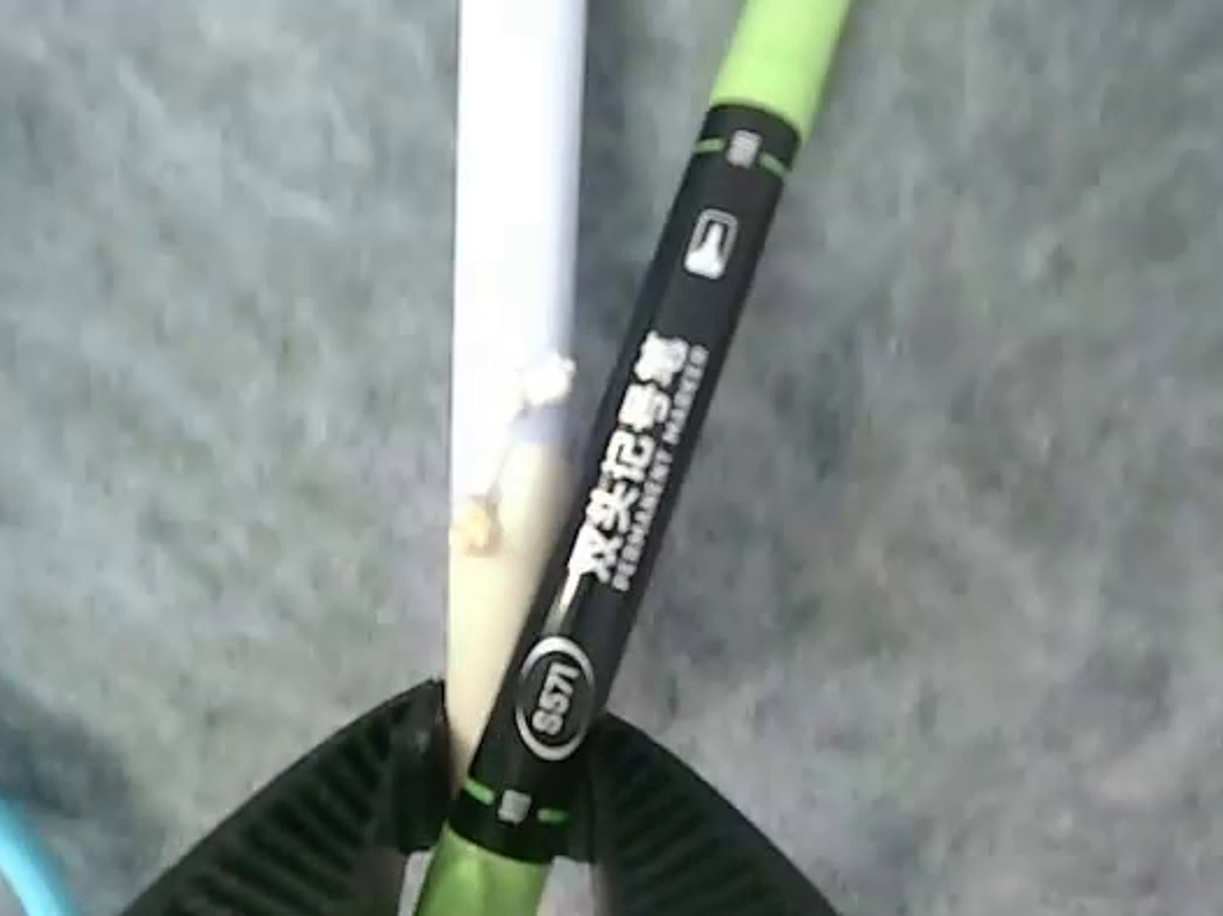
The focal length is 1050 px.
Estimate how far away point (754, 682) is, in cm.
13.7
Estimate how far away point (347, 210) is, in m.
0.119
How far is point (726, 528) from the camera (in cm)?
13.1
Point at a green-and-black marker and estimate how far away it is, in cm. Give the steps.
Pixel: (503, 835)
Edge pixels: (559, 539), (649, 571)
Size in pixels = sqrt((649 - 559)^2 + (571 - 539)^2) = 96 px
Actual size: about 1.0 cm
Distance from the camera = focal length * actual size / size in pixels = 1050 * 1.0 / 96 = 10.9 cm
